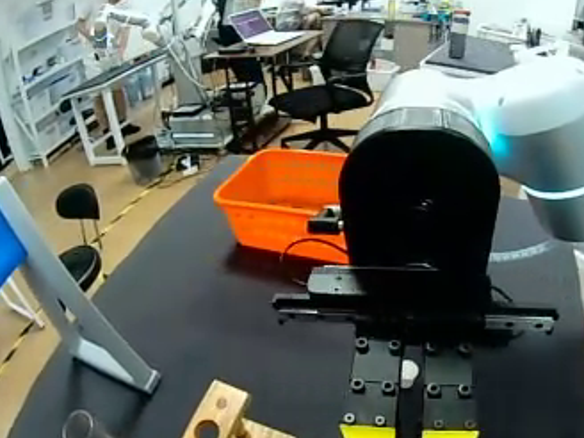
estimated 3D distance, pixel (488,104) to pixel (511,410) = 29.5 cm
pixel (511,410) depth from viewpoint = 29.2 cm
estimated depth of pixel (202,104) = 272.5 cm
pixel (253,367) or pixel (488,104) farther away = pixel (253,367)
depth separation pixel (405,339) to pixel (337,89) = 193.1 cm
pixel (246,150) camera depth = 264.2 cm
